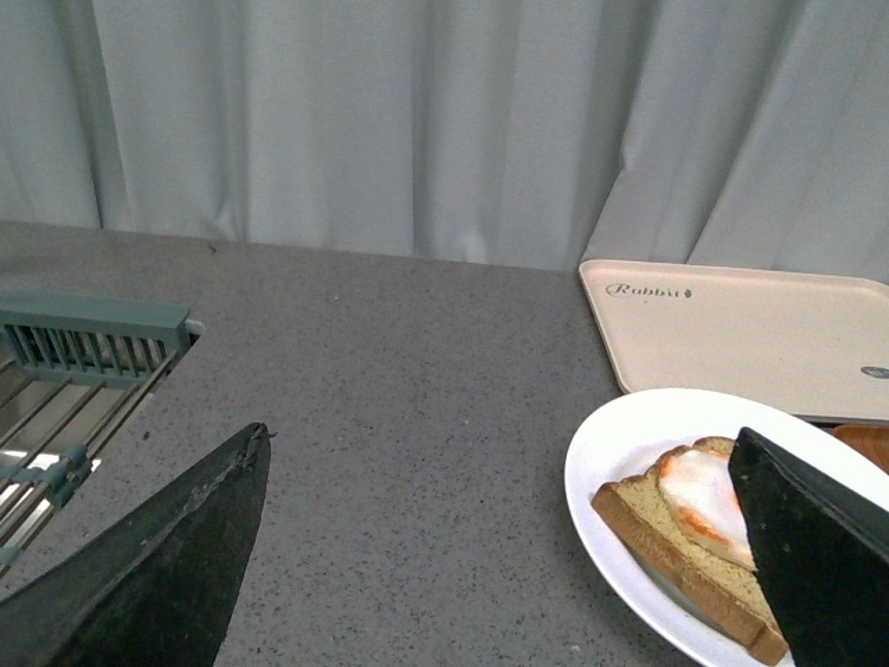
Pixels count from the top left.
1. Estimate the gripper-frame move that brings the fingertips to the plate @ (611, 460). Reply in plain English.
In the end effector's own frame, reaching the plate @ (611, 460) takes a move of 0.106 m to the right, 0.197 m down and 0.213 m forward.
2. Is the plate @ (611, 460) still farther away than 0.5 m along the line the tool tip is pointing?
no
